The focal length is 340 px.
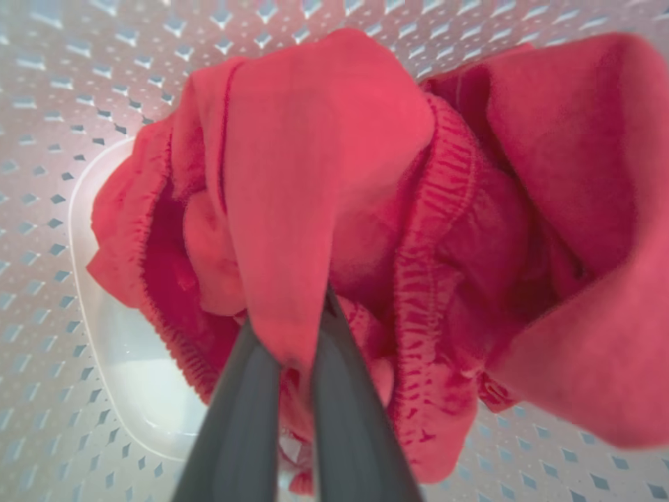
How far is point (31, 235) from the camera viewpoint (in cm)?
11.7

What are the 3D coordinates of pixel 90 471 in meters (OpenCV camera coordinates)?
(-0.107, 0.098, 0.140)

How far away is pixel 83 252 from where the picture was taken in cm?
14.5

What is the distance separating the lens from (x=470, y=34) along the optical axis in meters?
0.120

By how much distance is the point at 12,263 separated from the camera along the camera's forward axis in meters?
0.110

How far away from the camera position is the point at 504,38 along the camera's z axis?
124mm

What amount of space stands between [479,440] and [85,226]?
0.757ft

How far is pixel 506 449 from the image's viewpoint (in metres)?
0.188

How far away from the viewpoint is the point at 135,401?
17.8cm

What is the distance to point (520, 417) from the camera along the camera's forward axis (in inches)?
7.77

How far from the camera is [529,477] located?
17.3cm

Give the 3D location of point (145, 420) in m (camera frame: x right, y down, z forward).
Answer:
(-0.104, 0.094, 0.181)

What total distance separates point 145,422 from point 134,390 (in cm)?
1.9

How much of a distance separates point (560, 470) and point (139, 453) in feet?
0.689

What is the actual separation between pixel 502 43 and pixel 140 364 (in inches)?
8.88

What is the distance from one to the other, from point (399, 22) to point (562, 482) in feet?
0.689

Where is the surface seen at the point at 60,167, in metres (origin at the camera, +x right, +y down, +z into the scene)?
(-0.105, -0.032, 0.120)
